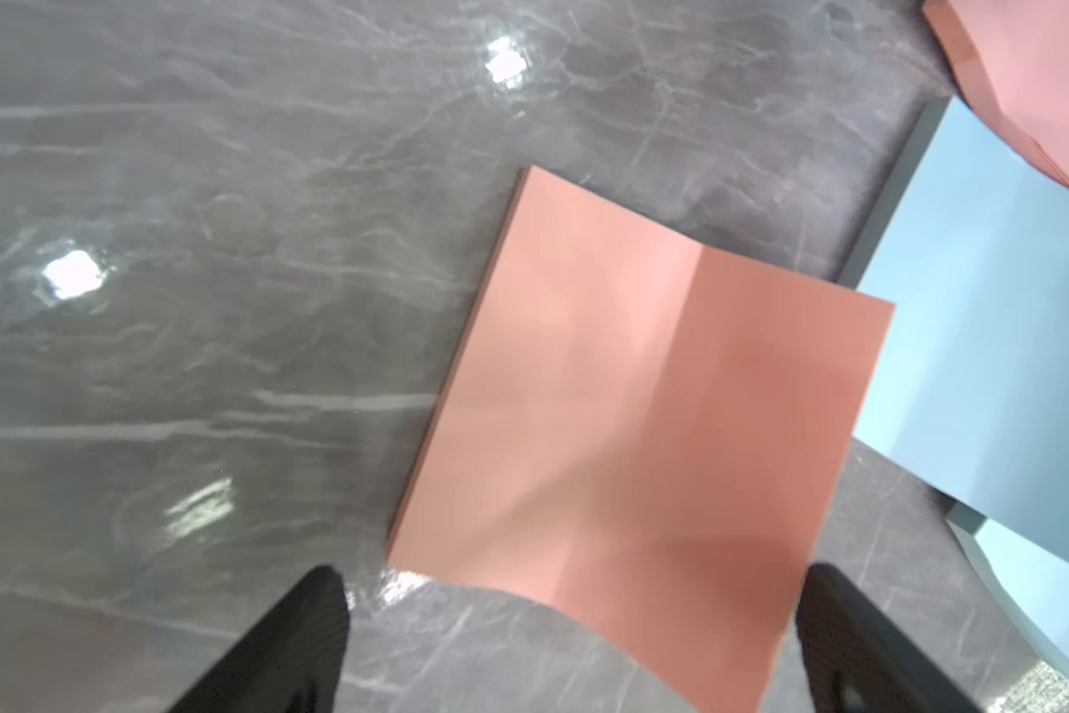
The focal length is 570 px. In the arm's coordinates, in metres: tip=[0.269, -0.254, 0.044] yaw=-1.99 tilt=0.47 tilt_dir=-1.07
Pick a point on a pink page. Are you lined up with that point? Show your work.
Pink page: at (637, 442)
Spot straight below the gripper: (543, 523)
Offset right in the image ≈ 0.020 m
Offset up in the image ≈ 0.014 m
Image right, in the arm's axes = (cos(yaw), sin(yaw)) = (cos(-1.99), sin(-1.99)) = (-0.407, -0.913)
Image up, in the arm's axes = (-sin(yaw), cos(yaw)) = (0.913, -0.407)
Move = offset right × image right + offset up × image up = 0.020 × (-0.407, -0.913) + 0.014 × (0.913, -0.407) = (0.005, -0.024) m
Target = tip + move = (0.269, -0.254) + (0.005, -0.024) = (0.274, -0.278) m
Length of the move = √(0.005² + (-0.024)²) = 0.025 m
Lined up (within 0.02 m)? 0.025 ≥ 0.02, so no
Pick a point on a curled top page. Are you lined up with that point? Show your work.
Curled top page: at (1053, 299)
Spot straight below the gripper: (543, 523)
Offset right in the image ≈ 0.126 m
Offset up in the image ≈ 0.039 m
Image right, in the arm's axes = (cos(yaw), sin(yaw)) = (cos(-1.99), sin(-1.99)) = (-0.407, -0.913)
Image up, in the arm's axes = (-sin(yaw), cos(yaw)) = (0.913, -0.407)
Move = offset right × image right + offset up × image up = 0.126 × (-0.407, -0.913) + 0.039 × (0.913, -0.407) = (-0.016, -0.131) m
Target = tip + move = (0.269, -0.254) + (-0.016, -0.131) = (0.253, -0.385) m
Length of the move = √((-0.016)² + (-0.131)²) = 0.132 m
Lined up (within 0.02 m)? 0.132 ≥ 0.02, so no
